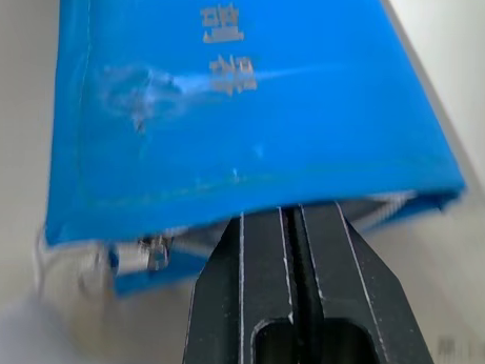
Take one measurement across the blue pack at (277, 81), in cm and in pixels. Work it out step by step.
Real size ≈ 9.3 cm
Endpoints: (56, 81), (419, 81)
Apparent size = 419 - 56 = 363 px
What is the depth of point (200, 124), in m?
0.091
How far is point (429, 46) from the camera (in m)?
0.128
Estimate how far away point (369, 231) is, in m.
0.103
